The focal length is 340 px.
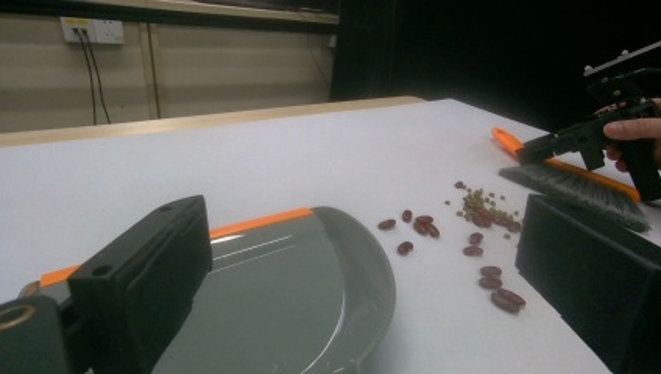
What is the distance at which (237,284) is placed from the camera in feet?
0.667

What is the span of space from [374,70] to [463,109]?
1016 mm

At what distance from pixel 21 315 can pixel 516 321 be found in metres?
0.236

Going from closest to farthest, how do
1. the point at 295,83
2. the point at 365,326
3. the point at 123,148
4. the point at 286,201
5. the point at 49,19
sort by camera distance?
the point at 365,326
the point at 286,201
the point at 123,148
the point at 49,19
the point at 295,83

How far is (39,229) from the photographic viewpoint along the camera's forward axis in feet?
0.734

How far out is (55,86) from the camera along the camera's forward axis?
111.8 cm

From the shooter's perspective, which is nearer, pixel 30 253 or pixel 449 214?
pixel 30 253

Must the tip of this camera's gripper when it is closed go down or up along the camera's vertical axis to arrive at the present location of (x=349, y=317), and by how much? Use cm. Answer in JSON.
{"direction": "down", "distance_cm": 6.8}

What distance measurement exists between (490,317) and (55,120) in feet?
4.747

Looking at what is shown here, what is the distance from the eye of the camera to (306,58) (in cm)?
170.2

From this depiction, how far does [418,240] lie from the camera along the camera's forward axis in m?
0.269

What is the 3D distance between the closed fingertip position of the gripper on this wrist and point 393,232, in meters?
0.169

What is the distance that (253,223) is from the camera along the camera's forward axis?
254 millimetres

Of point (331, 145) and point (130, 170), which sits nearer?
point (130, 170)

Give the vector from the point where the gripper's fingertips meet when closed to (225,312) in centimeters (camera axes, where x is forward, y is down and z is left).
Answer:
(7.2, 6.3, 6.8)

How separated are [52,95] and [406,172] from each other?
4.250 ft

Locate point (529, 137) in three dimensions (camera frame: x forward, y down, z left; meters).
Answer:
(0.549, -0.079, -0.327)

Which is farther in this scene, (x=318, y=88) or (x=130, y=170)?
(x=318, y=88)

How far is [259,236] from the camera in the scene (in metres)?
0.242

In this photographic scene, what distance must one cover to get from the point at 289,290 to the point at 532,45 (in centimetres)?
99.5

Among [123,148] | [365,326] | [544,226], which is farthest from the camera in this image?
[123,148]

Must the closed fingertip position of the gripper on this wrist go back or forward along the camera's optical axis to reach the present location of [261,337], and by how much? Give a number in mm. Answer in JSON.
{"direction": "forward", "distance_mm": 62}

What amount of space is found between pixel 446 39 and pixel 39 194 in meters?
1.268

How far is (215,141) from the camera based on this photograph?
15.15 inches

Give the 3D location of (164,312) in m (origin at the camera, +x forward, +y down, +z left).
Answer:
(0.068, 0.026, 0.033)

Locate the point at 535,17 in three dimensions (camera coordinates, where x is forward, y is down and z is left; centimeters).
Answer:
(88.7, -44.7, -54.7)

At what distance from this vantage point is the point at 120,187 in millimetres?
278
